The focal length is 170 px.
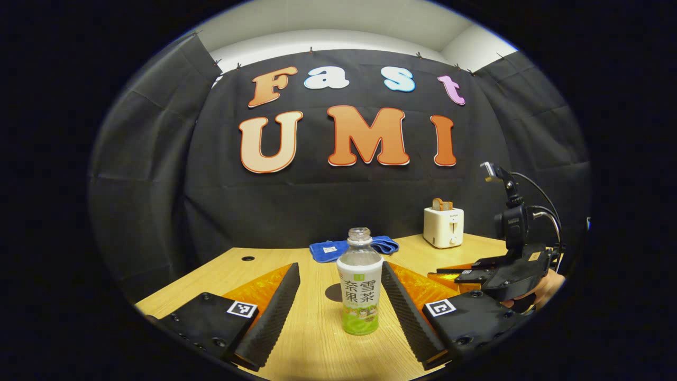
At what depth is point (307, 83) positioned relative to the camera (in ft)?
2.045

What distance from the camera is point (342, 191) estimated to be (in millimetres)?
684

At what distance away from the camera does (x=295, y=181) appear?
25.55 inches

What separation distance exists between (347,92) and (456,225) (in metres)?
0.799

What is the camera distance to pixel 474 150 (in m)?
0.655

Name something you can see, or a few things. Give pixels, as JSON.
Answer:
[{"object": "water bottle", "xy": [360, 288]}]

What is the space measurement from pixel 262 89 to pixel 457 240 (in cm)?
116.8

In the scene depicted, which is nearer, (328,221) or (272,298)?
(272,298)

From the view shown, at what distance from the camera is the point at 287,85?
0.614 m

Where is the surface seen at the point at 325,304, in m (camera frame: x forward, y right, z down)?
(0.302, -0.030, 0.279)

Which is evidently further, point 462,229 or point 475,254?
point 462,229

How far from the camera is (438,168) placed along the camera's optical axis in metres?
0.723

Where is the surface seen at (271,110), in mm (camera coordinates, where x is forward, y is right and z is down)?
(617, -296, -417)

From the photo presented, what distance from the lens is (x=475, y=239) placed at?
0.551 m

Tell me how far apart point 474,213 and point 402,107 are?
0.704 meters

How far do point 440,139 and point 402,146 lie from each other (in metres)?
0.239

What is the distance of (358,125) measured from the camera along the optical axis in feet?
2.180

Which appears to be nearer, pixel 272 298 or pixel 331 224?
pixel 272 298
